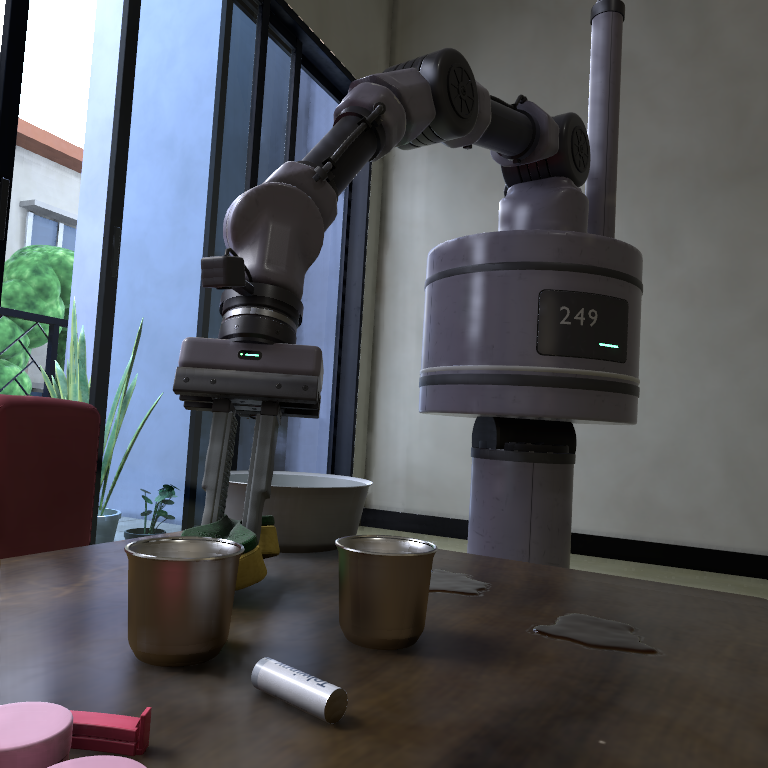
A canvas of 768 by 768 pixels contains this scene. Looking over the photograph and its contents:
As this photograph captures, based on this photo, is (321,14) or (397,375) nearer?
(321,14)

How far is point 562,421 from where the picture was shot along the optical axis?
105.4cm

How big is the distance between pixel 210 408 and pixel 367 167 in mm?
3307

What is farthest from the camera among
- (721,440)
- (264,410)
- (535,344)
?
(721,440)

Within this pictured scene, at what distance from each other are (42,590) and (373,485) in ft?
10.557

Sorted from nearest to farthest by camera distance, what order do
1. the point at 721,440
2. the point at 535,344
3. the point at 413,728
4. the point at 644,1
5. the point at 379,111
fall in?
the point at 413,728 < the point at 379,111 < the point at 535,344 < the point at 721,440 < the point at 644,1

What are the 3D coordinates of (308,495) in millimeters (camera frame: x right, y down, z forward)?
(-70, 104, 617)

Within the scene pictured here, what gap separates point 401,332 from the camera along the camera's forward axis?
364.4 centimetres

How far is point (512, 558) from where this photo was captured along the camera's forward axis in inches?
38.44

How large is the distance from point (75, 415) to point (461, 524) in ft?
9.036

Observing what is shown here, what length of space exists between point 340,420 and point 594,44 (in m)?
2.606

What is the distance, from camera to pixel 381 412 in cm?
365.6

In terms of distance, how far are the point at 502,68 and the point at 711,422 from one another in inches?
82.90

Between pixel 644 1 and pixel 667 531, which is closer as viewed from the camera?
pixel 667 531

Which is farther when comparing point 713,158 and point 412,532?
point 412,532

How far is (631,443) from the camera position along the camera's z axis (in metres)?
3.105

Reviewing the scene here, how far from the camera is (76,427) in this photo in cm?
85.8

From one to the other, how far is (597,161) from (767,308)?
2.223m

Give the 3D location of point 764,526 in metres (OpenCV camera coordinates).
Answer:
(1.640, 0.614, 2.854)

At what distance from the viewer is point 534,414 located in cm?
89.8

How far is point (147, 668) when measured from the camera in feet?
1.076

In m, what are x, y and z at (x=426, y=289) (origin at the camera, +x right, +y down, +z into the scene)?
(0.068, -0.151, 1.061)

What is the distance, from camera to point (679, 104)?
313.7cm
